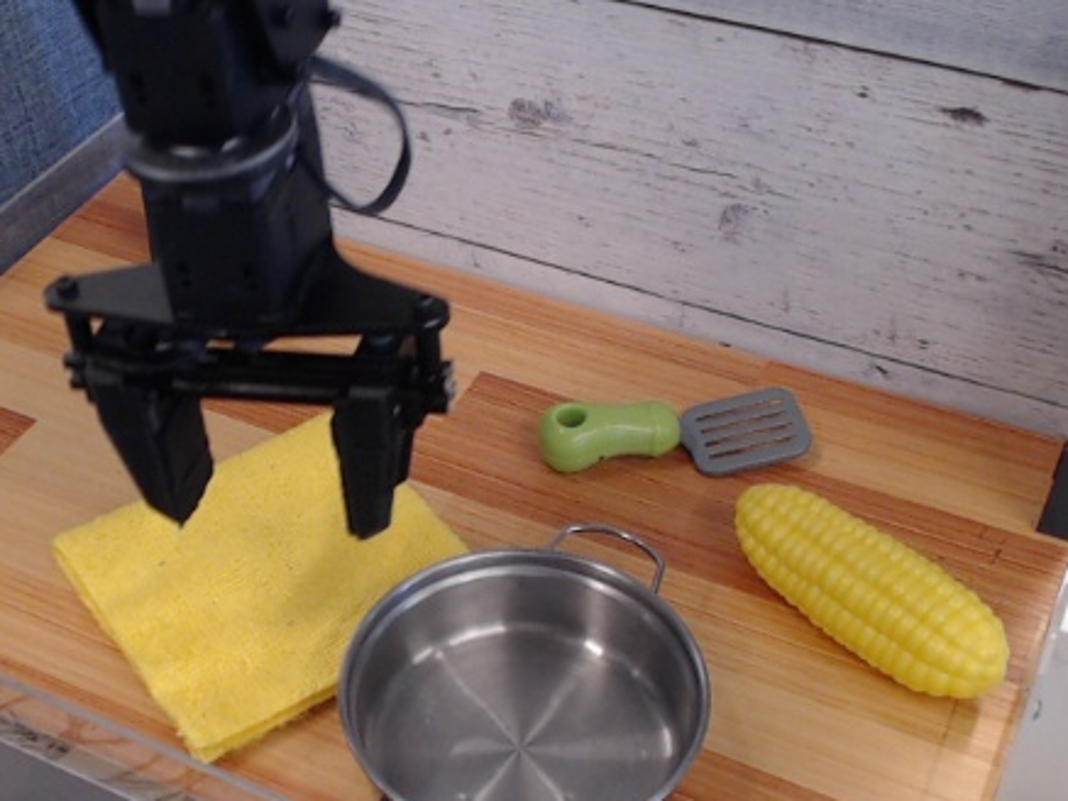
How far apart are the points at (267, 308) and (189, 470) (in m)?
0.07
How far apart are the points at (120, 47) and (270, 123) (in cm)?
3.6
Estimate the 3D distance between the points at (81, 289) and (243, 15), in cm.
9.1
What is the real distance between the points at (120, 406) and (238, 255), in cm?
6.0
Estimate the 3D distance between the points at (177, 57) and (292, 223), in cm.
5.3
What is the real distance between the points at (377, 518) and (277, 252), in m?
0.08
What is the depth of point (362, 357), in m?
0.36
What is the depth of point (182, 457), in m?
0.40
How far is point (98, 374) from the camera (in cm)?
36.9
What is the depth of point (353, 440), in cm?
36.3
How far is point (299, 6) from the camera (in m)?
0.32
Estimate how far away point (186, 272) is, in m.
0.34
